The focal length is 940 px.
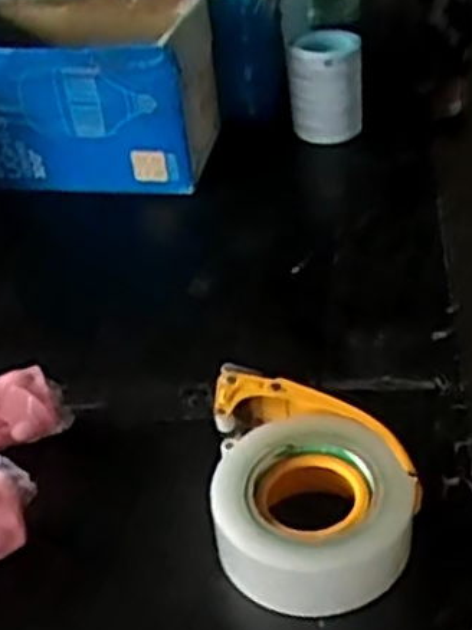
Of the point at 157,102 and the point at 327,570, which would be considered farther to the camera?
the point at 157,102

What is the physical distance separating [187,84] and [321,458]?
0.538 meters

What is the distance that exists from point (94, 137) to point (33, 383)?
1.301 feet

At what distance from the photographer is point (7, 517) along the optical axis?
1.985ft

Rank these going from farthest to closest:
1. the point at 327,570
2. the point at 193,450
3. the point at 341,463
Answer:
1. the point at 193,450
2. the point at 341,463
3. the point at 327,570

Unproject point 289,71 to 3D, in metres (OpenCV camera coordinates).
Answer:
(0.065, -0.287, 1.114)

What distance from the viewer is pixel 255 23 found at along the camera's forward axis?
42.80 inches

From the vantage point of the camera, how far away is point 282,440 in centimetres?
62.0

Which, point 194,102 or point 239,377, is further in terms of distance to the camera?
point 194,102

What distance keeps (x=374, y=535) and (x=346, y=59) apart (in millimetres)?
678

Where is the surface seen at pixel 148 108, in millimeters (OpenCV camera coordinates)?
(-87, -210, 978)

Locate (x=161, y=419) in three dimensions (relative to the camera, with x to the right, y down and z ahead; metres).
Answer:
(-0.056, 0.081, 0.729)

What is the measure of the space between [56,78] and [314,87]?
301 millimetres

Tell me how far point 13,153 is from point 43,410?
17.38 inches

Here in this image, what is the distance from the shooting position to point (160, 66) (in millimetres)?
960

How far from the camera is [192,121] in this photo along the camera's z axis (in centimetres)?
102.4

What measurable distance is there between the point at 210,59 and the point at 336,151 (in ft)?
0.593

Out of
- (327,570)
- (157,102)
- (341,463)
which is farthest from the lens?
(157,102)

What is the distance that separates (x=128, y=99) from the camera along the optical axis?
0.978 m

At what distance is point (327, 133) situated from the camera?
1127 millimetres

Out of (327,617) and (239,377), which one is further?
(239,377)

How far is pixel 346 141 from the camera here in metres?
1.124

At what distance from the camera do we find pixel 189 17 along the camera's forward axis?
1.052 meters
